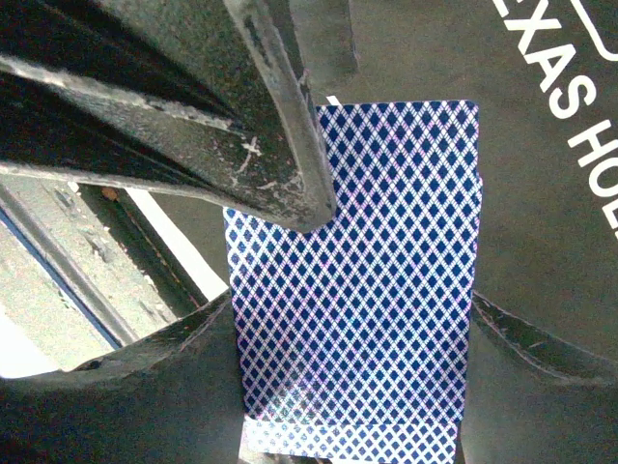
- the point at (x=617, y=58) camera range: 19 cm
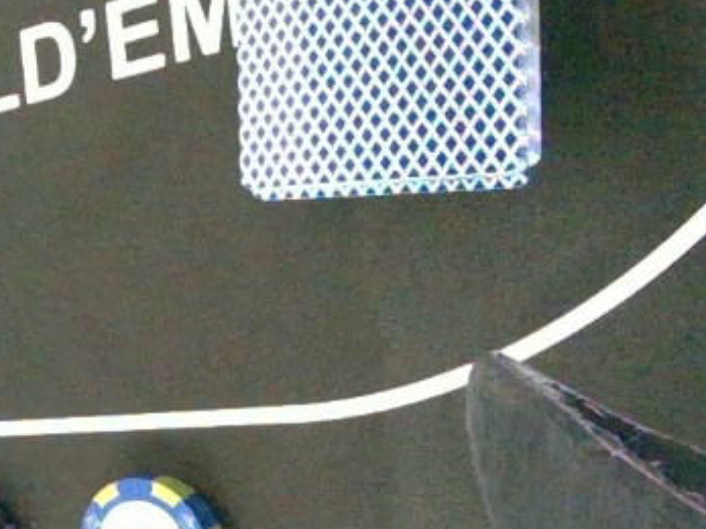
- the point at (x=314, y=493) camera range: 22 cm
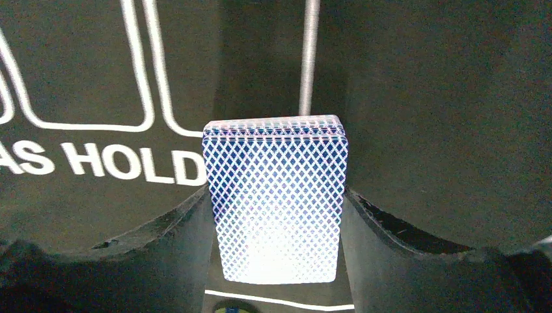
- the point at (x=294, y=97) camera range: 13 cm
